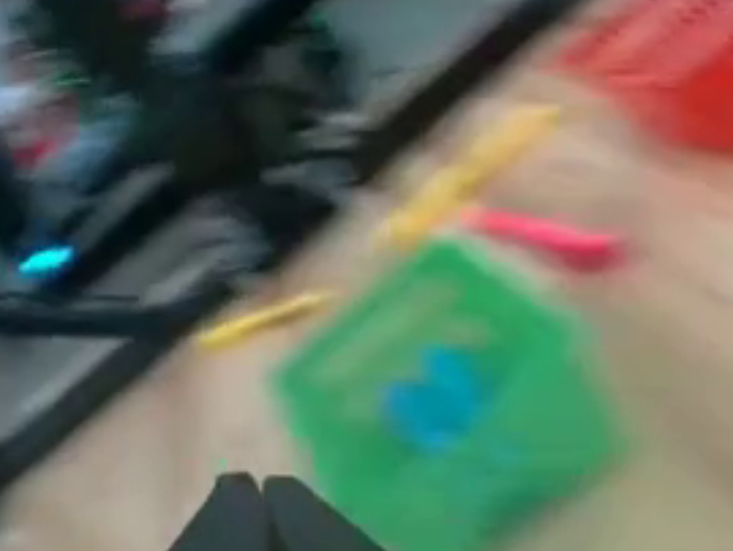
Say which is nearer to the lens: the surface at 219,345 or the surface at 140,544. surface at 140,544
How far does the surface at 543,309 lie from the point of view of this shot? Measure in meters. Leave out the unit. 0.350
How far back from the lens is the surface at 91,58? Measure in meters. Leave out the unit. 0.653
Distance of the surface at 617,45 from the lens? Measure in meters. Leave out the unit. 0.528
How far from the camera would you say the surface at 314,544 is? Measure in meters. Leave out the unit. 0.082
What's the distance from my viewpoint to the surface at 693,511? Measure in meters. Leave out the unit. 0.314
